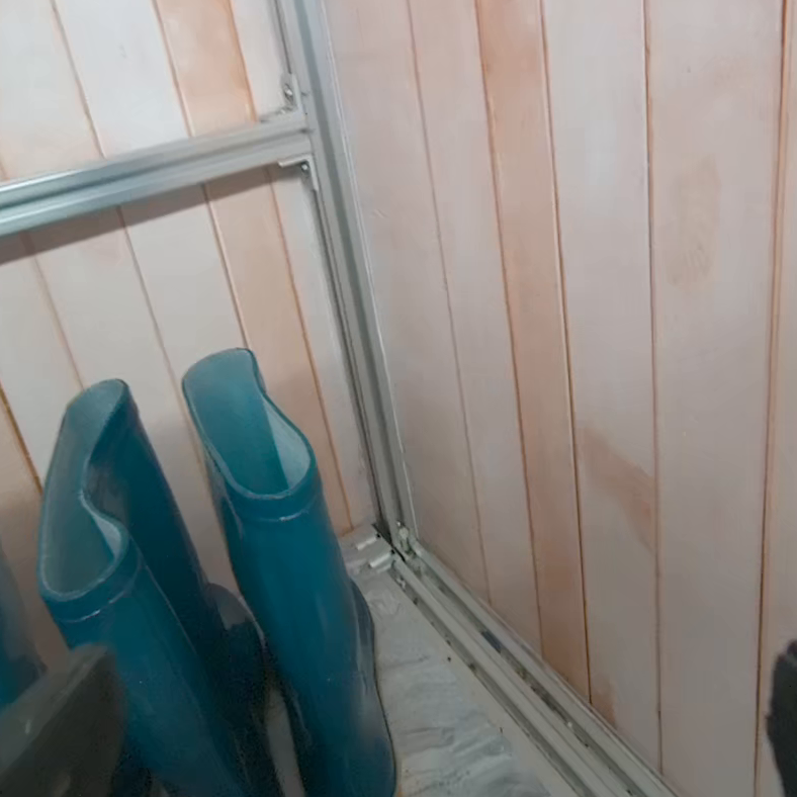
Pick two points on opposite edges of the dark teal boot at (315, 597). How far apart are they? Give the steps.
Actual size ≈ 4.7 cm
Edges: (256, 616), (353, 585)
Size in pixels = √((353 − 256)² + (616 − 585)²) = 102 px
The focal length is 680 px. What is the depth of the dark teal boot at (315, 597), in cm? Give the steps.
Depth = focal length × actual size / size in pixels = 680 × 4.7 / 102 = 31.3 cm
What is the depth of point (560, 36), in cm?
33.6
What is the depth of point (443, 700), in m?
0.515
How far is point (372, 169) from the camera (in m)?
0.549
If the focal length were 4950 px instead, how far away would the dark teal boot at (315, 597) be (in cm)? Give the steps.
Depth = focal length × actual size / size in pixels = 4950 × 4.7 / 102 = 228.1 cm
